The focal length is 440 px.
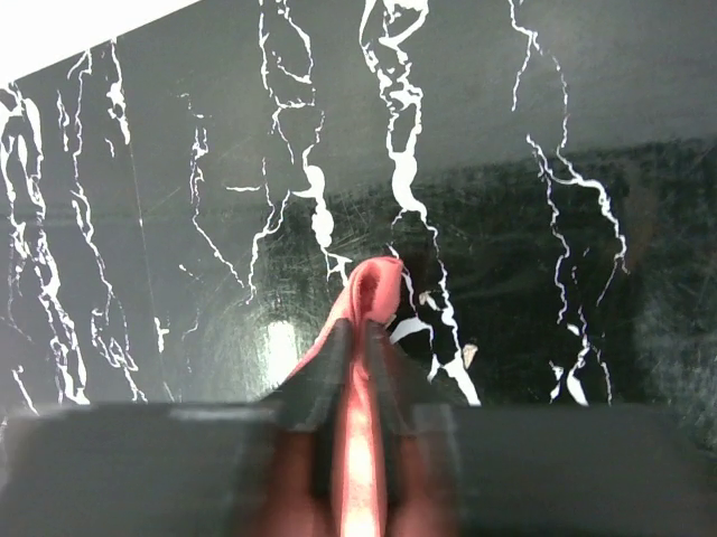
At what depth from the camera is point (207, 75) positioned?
16.8cm

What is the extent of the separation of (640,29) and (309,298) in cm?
12.6

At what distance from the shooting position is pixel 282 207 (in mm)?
162

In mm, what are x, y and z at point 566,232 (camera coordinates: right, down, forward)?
(57, -12, 123)

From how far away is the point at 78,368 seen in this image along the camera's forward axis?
23.1 cm

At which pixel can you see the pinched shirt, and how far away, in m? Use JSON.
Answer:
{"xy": [370, 284], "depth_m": 0.146}

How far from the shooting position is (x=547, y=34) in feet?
0.39

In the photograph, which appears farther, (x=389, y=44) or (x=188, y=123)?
(x=188, y=123)

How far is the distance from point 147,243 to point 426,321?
131 millimetres

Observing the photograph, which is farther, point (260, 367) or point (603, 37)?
point (260, 367)

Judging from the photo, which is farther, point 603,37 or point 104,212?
point 104,212

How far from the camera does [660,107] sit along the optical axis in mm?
109

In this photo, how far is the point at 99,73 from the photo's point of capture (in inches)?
7.61

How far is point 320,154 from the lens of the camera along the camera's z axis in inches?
5.99

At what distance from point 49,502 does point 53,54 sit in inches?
9.58

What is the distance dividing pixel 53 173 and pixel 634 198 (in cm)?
25.1

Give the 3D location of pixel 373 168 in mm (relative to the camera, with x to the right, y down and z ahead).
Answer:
(3, -35, 144)

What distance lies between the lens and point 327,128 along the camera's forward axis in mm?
150
